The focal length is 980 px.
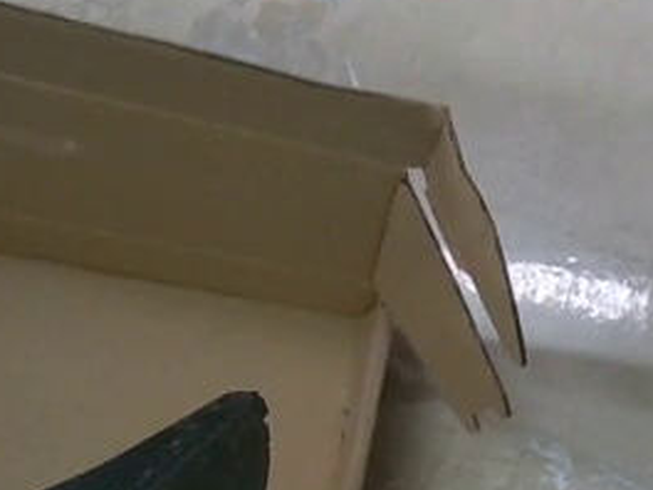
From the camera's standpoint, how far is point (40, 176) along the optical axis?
0.768 feet

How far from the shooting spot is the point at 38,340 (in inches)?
11.89

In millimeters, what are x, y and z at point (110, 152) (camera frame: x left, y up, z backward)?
(43, 19, -213)

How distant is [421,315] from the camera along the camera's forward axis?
230 mm

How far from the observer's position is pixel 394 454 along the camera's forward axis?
0.963 ft

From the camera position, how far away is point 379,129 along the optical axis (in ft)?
0.583

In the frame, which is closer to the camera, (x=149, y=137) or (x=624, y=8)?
(x=149, y=137)

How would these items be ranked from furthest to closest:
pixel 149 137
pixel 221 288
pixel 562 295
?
1. pixel 221 288
2. pixel 562 295
3. pixel 149 137

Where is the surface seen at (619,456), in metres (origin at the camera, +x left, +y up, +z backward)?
(-0.079, -0.058, -0.254)

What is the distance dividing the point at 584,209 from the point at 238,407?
0.165 m

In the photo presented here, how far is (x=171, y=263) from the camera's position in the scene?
285 millimetres

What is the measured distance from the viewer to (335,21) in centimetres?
34.6

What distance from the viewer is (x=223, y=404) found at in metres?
0.139

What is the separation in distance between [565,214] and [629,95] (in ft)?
0.130

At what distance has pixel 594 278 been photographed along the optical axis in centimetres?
27.1

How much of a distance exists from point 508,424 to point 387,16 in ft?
0.477

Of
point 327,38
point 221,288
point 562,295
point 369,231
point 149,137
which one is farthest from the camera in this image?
point 327,38

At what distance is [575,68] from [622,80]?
16 mm

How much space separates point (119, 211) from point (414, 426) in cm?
10.7

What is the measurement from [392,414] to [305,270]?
2.32 inches

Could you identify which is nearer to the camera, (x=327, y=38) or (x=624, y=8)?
(x=624, y=8)

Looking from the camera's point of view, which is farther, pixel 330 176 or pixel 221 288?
pixel 221 288

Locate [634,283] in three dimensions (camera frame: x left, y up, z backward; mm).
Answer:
(-86, -10, -263)
